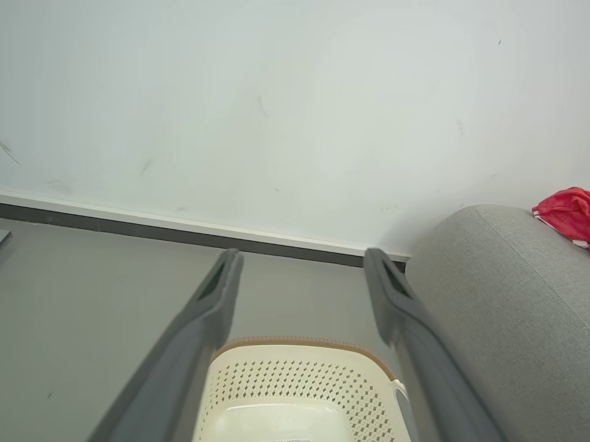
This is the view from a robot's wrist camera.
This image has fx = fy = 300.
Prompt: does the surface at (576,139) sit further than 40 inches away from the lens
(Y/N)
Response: N

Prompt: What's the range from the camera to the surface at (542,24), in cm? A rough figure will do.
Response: Approximately 52 centimetres.

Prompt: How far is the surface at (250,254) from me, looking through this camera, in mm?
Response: Roughly 757 millimetres.

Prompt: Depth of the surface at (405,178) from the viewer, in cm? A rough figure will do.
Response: The surface at (405,178) sits about 69 centimetres away.

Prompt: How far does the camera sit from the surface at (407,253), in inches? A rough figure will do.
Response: 33 inches or so.

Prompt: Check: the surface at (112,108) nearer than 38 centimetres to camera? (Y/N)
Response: N

